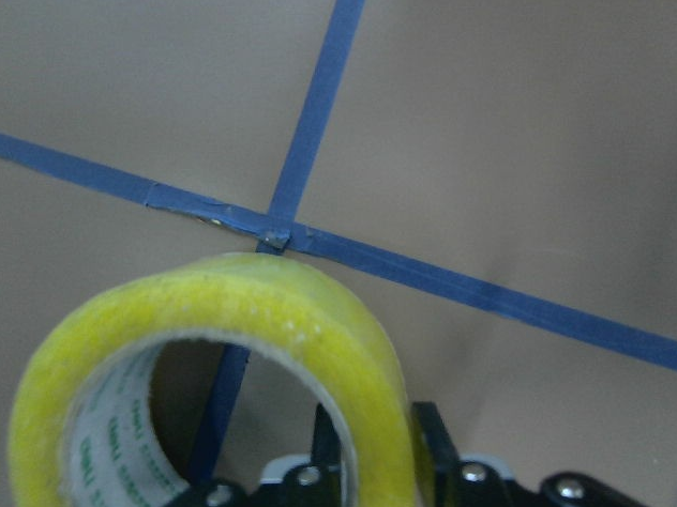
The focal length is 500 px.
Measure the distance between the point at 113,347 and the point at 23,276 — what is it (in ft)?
0.30

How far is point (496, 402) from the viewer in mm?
178

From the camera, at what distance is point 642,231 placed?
0.17 meters

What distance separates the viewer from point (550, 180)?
176mm

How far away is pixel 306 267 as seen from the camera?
0.18 metres

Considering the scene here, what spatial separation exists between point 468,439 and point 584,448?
4.1 centimetres

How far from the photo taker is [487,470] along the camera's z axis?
11.4cm

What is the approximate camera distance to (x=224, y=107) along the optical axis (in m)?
0.18

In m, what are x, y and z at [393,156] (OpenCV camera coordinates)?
(0.020, -0.035, 0.180)

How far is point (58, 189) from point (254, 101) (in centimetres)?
8.2

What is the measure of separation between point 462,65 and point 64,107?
0.491 feet

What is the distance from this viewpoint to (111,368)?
0.13m

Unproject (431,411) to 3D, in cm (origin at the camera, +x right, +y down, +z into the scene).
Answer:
(2.8, 4.8, 15.1)

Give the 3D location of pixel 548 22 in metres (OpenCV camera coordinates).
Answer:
(0.075, -0.082, 0.177)

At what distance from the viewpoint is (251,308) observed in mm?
120

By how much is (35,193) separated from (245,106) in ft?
0.29

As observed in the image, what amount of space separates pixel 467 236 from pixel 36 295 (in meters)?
0.16

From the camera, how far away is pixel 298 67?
18.3cm
